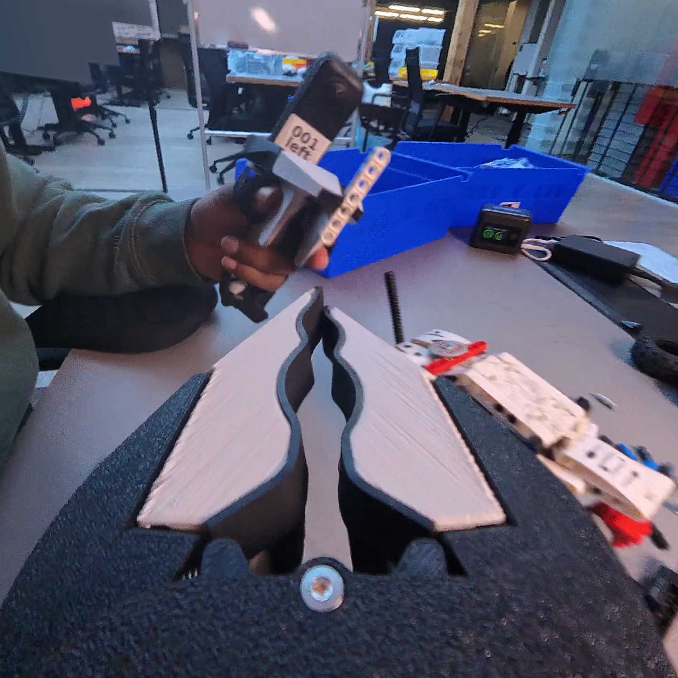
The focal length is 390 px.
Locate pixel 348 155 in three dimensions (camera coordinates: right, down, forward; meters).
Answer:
(0.016, -0.325, 0.687)

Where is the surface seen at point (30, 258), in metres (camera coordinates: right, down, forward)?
(-0.281, -0.073, 0.342)

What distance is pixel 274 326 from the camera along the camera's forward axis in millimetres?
115

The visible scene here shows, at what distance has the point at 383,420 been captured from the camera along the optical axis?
8.4 centimetres

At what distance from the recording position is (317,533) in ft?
0.749

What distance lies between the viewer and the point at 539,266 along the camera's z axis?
0.583 metres

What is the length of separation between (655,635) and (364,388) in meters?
0.060

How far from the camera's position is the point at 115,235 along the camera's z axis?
1.109ft

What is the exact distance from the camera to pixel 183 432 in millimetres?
79

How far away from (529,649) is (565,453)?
0.583 ft

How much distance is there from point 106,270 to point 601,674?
1.322ft

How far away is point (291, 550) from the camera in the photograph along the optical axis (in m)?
0.218

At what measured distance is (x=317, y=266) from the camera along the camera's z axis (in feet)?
0.862

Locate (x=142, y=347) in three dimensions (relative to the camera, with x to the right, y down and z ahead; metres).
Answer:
(-0.174, 0.008, 0.337)

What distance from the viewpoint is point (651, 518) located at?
259mm

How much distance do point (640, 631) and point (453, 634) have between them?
1.05 inches
